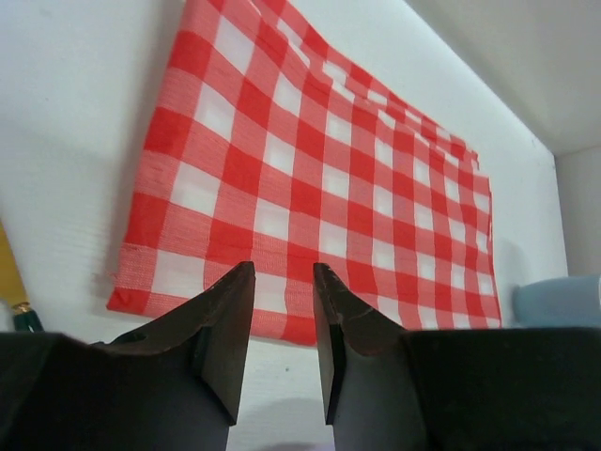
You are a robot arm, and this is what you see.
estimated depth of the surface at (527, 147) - 68.3 cm
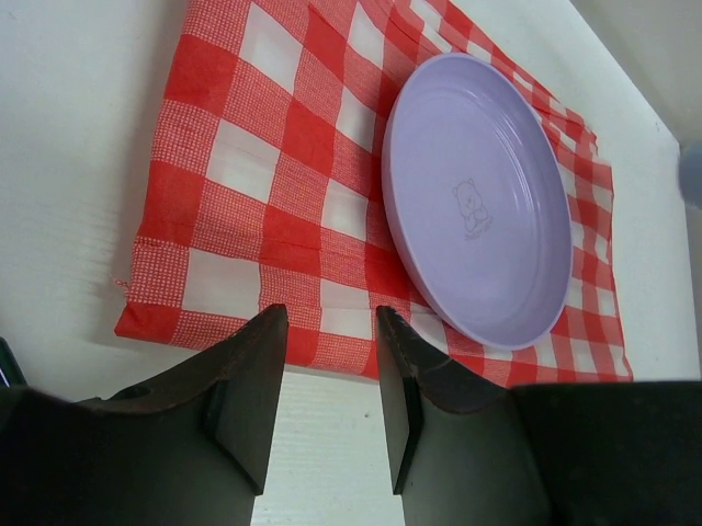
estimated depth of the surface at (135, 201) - 17.6 cm
